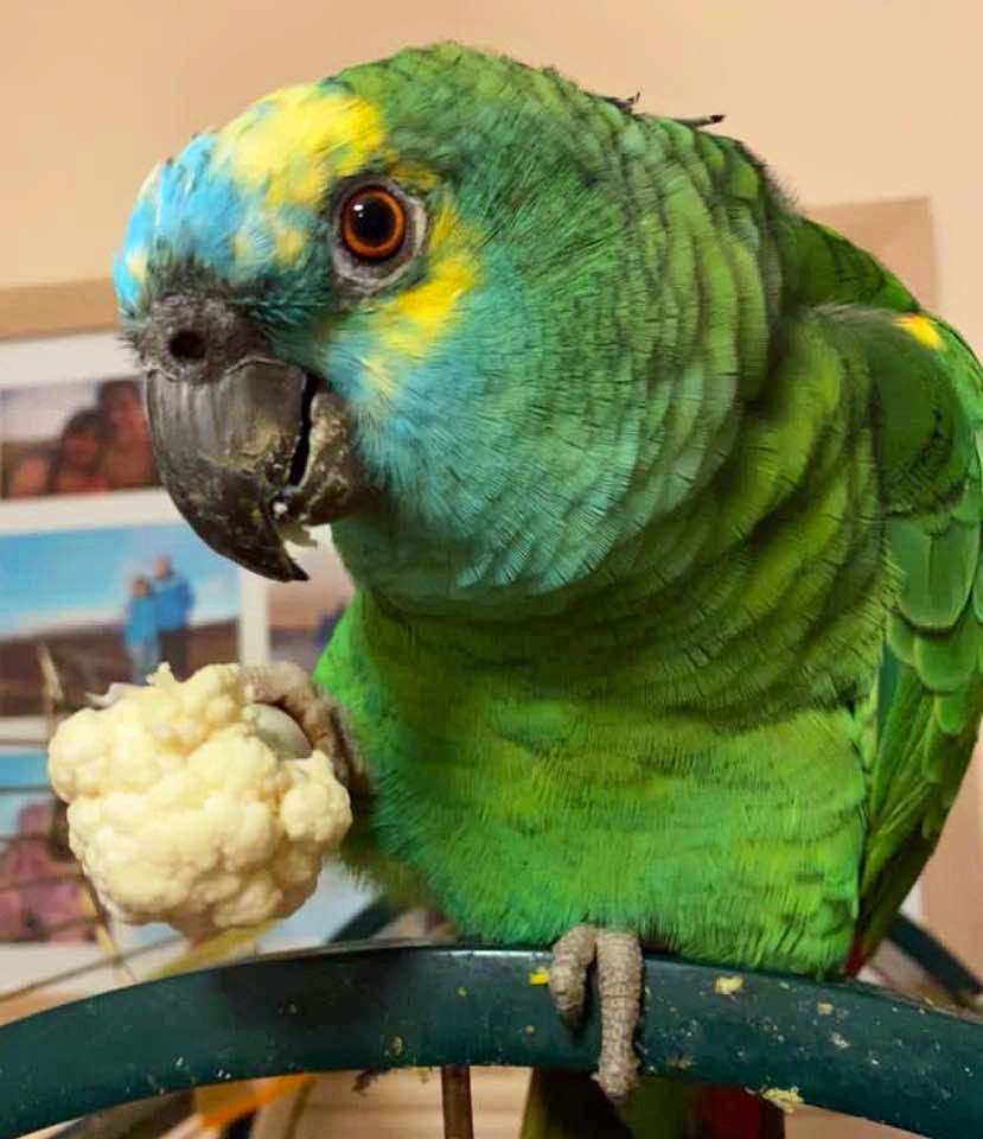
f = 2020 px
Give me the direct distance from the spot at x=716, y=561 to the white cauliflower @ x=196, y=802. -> ~0.082 m.
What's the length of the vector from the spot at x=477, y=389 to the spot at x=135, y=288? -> ~0.043 m.
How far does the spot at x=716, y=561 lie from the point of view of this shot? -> ~0.280 m.
